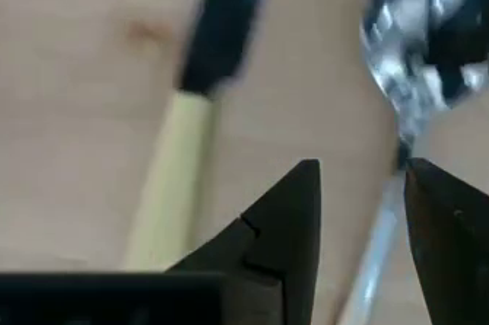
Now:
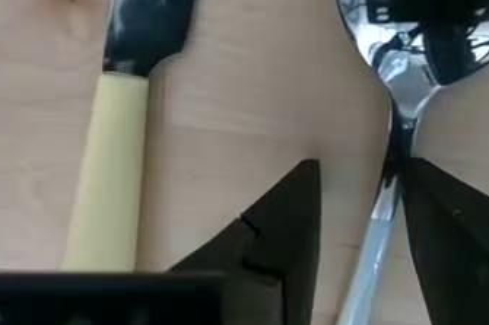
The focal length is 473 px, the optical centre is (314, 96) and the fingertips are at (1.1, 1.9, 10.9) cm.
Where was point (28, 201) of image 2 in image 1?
[105, 201]
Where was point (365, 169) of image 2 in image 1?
[372, 177]
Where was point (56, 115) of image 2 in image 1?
[129, 125]
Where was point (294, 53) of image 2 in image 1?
[321, 85]
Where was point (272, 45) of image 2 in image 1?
[304, 79]
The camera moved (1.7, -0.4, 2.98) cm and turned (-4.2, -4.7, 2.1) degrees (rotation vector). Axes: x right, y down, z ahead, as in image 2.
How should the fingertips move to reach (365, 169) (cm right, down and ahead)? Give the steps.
Same point in image 1: (372, 177)
Lens distortion: small
With the camera's turn undone = (372, 177) rotated by (4.2, 4.7, -2.1) degrees = (413, 140)
Parallax in x = 413 − 365 = 48 px
Pixels from centre = 413 − 314 = 99 px
Depth = (focal length × move right − pixels from centre × move ahead) ÷ parallax = (473 × 1.7 − 99 × 2.98) ÷ 48 = (804.1 − 295.02) ÷ 48 = 509.08 ÷ 48 = 10.6 cm
Right of the camera = (x − centre x) × depth ÷ focal length = (365 − 314) × 10.6 ÷ 473 = 1.1 cm
Down from the camera = (y − centre y) × depth ÷ focal length = (169 − 96) × 10.6 ÷ 473 = 1.6 cm
From the fingertips = (right, down, depth) − fingertips = (1.1, 1.6, 10.6) − (1.1, 1.9, 10.9) = (0.0, -0.3, -0.3) cm
Between the fingers? yes
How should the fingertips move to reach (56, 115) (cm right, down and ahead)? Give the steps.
Same point in image 1: (129, 125)
Lens distortion: small
With the camera's turn undone = (129, 125) rotated by (4.2, 4.7, -2.1) degrees = (173, 96)
Parallax in x = 173 − 56 = 117 px
Pixels from centre = 173 − 314 = -141 px
Depth = (focal length × move right − pixels from centre × move ahead) ÷ parallax = (473 × 1.7 − (-141) × 2.98) ÷ 117 = (804.1 − (-420.18)) ÷ 117 = 1224.28 ÷ 117 = 10.5 cm
Right of the camera = (x − centre x) × depth ÷ focal length = (56 − 314) × 10.5 ÷ 473 = -5.7 cm
Down from the camera = (y − centre y) × depth ÷ focal length = (115 − 96) × 10.5 ÷ 473 = 0.4 cm
From the fingertips = (right, down, depth) − fingertips = (-5.7, 0.4, 10.5) − (1.1, 1.9, 10.9) = (-6.8, -1.5, -0.4) cm
Between the fingers? no
